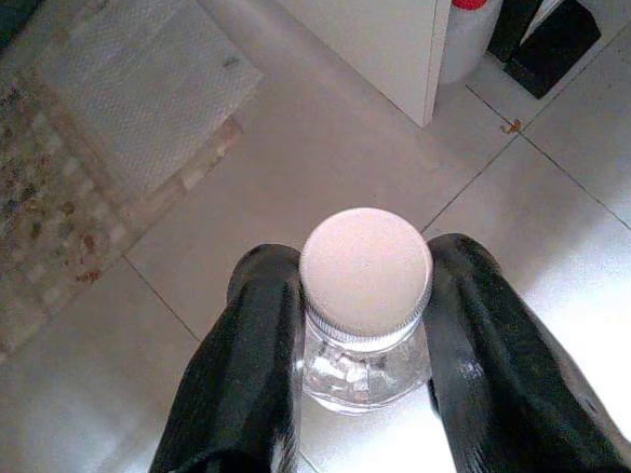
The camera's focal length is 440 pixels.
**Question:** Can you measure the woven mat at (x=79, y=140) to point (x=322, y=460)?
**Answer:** About 69.5 centimetres.

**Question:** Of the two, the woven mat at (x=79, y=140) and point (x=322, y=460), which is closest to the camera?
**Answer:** Point (x=322, y=460).

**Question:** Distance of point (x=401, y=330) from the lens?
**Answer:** About 8.2 centimetres.

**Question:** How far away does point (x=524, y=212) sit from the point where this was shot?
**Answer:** About 63.1 centimetres.

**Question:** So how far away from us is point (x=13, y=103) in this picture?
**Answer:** About 84.4 centimetres.

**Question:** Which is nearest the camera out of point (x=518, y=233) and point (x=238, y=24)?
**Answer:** Point (x=518, y=233).

